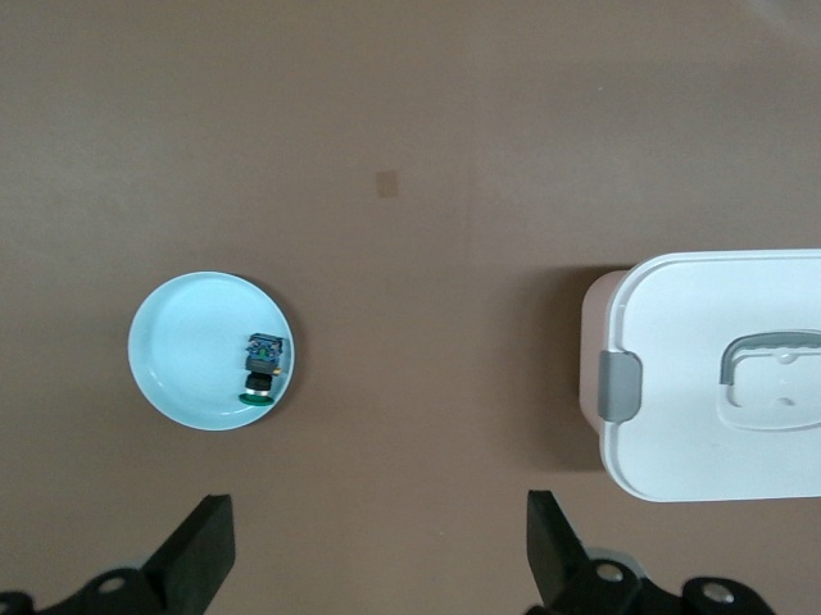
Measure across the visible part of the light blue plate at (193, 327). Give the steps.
Real size ≈ 18.4 cm
Edges: (155, 406), (267, 295)
Apparent size = sqrt((267 - 155)^2 + (406 - 295)^2) = 158 px
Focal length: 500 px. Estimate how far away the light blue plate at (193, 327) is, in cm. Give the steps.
Distance = focal length * real size / apparent size = 500 * 18.4 / 158 = 58.2 cm
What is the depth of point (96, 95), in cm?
53.6
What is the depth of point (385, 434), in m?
0.602
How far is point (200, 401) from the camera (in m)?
0.583
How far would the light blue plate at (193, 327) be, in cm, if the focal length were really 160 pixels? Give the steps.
Distance = focal length * real size / apparent size = 160 * 18.4 / 158 = 18.6 cm
